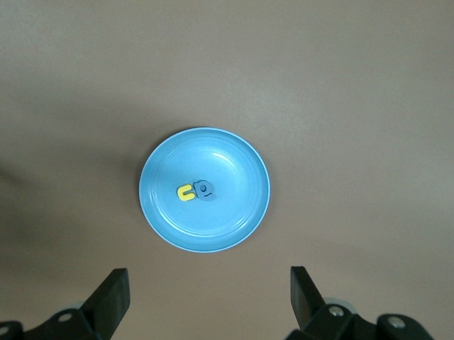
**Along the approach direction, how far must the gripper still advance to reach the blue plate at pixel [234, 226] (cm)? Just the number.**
27.5

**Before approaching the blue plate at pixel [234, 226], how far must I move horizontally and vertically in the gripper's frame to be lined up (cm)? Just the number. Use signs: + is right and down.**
2.3, 6.2

